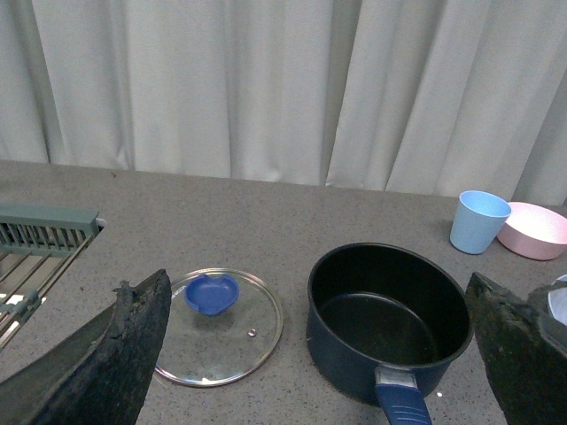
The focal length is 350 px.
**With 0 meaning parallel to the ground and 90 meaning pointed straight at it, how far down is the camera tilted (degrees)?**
~32 deg

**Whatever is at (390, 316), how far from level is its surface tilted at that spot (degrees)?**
~3 deg

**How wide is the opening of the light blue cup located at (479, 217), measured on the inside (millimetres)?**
~73 millimeters

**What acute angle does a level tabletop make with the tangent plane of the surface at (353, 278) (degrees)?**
~87 deg

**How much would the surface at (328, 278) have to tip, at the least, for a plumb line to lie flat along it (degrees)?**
~5 deg

